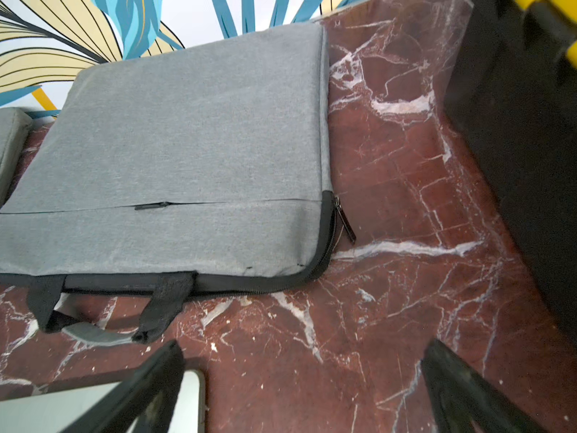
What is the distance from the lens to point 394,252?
0.674 feet

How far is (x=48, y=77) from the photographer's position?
40.9 cm

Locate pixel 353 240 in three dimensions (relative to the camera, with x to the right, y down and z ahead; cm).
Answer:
(5.9, 2.0, 21.6)

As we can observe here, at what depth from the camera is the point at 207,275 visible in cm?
21.4

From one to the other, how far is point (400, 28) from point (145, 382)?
40.5 cm

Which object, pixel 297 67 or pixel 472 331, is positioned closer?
pixel 472 331

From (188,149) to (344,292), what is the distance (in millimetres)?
215

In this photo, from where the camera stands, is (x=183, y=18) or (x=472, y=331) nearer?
(x=472, y=331)

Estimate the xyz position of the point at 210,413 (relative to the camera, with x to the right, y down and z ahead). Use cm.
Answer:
(-6.1, 14.6, 19.8)

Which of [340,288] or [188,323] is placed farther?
[188,323]

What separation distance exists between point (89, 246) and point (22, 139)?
0.313 m

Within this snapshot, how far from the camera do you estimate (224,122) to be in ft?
0.910

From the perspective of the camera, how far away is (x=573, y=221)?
0.125 metres

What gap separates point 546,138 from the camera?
5.07 inches

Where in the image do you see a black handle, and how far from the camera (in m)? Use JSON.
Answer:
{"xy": [91, 329], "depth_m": 0.243}

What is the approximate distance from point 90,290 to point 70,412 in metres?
0.098

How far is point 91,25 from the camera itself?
36.3 cm

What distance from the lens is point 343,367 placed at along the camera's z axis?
0.185 m
